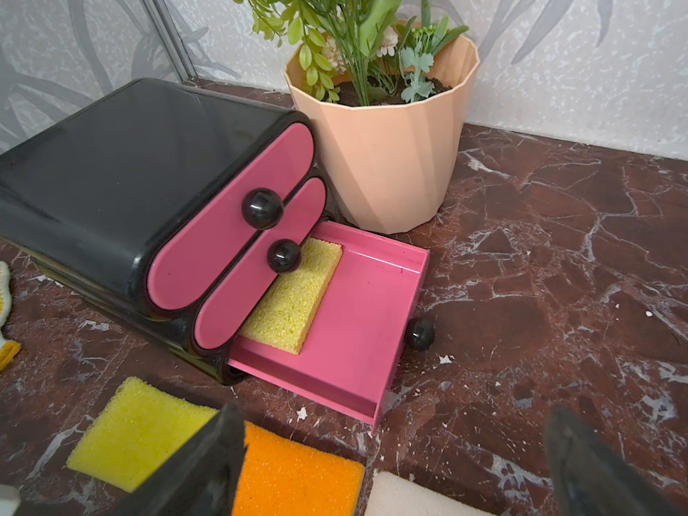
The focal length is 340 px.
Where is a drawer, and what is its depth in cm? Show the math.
Position in the image: (363, 320)
Edges: (301, 395), (356, 229)
Span in the image = √((356 - 301)² + (395 - 229)²) = 175 px
Actual span ≈ 16.9 cm
Distance from the camera = focal length · actual span / span in the image = 340 · 16.9 / 175 = 32.8 cm
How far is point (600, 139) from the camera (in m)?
0.553
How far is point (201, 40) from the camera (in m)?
0.730
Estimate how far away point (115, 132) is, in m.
0.276
